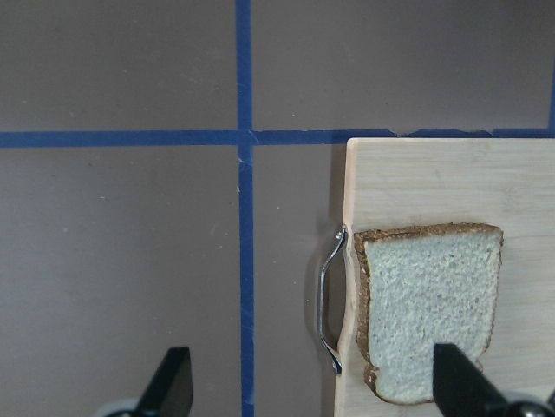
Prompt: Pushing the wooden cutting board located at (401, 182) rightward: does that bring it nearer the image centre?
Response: no

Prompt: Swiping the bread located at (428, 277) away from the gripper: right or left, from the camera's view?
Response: right

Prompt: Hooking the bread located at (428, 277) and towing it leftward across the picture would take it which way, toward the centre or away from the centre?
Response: toward the centre

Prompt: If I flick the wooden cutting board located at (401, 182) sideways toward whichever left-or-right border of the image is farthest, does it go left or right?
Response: left

